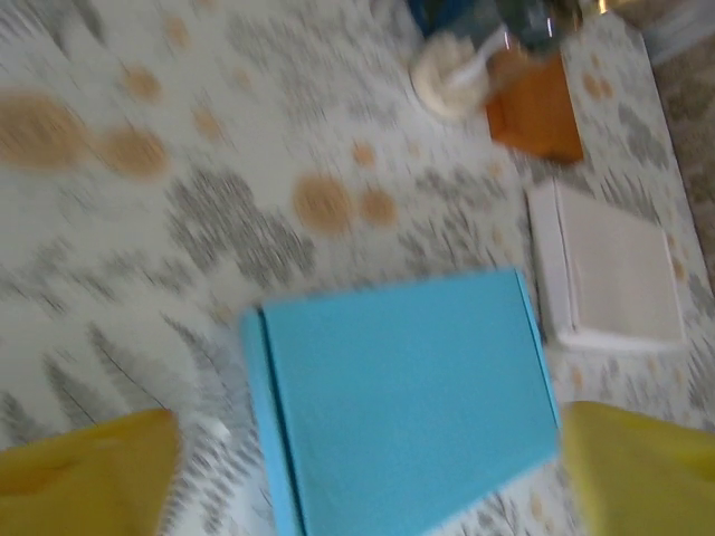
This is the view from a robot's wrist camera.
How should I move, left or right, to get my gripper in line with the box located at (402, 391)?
Right.
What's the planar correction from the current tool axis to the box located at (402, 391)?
Right: 2.0 cm and down: 8.7 cm.
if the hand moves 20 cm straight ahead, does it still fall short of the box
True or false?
False.
